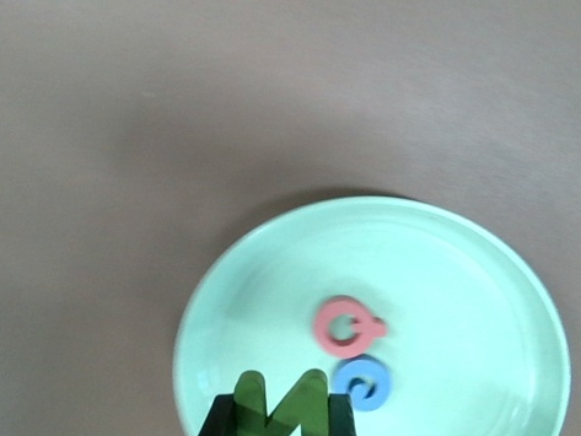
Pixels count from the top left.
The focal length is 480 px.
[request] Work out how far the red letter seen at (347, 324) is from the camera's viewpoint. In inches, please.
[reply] Estimated at 9.9 in.
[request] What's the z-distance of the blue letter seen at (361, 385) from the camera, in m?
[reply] Its depth is about 0.249 m.
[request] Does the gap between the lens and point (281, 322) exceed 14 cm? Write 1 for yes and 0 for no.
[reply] 1
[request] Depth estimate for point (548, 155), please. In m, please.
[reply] Roughly 0.230 m from the viewpoint.
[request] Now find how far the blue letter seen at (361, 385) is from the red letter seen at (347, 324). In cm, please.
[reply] Estimated: 3.3 cm.
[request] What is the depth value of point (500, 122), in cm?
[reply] That's 23.0 cm.
